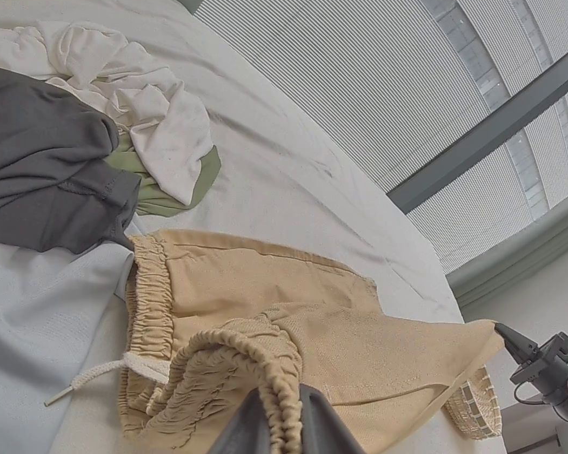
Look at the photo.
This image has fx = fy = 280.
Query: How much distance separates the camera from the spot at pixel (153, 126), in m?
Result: 0.286 m.
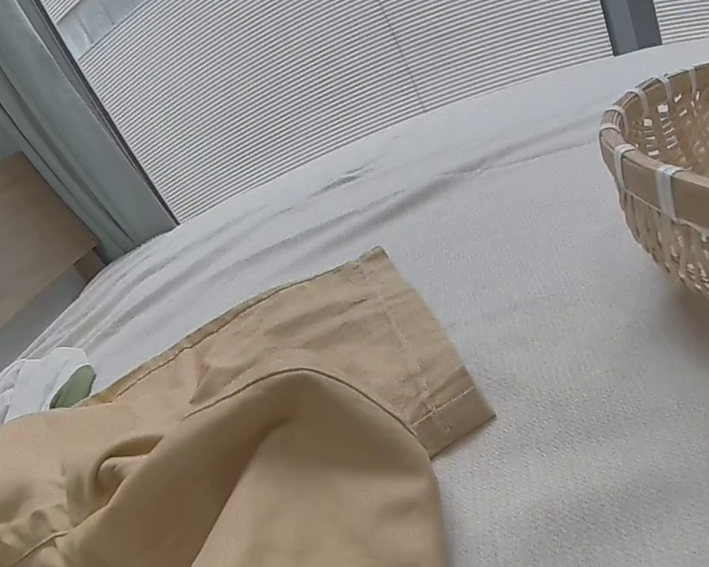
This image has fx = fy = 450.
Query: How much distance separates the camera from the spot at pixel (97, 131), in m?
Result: 1.200 m.
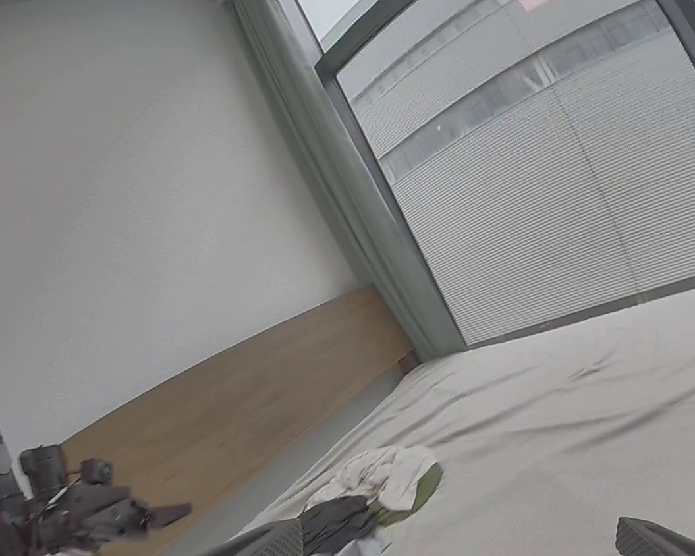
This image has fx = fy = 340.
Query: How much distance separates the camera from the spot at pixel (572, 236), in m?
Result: 1.127 m.
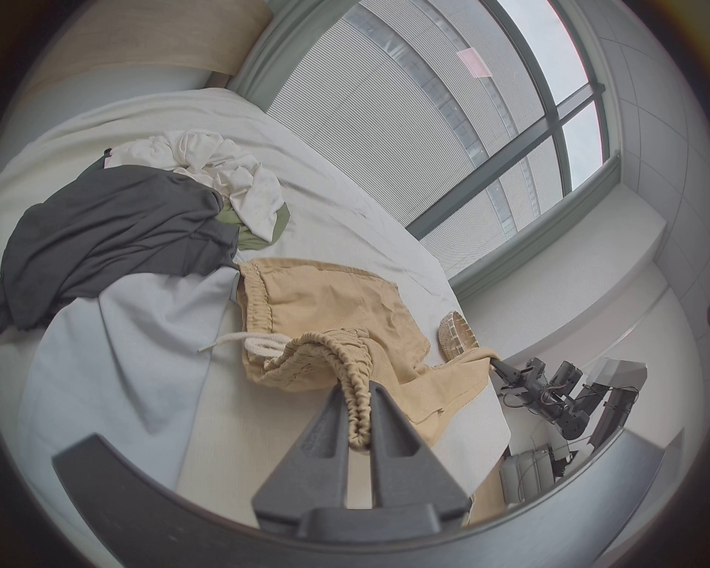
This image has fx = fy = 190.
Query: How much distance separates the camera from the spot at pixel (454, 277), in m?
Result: 1.798 m.
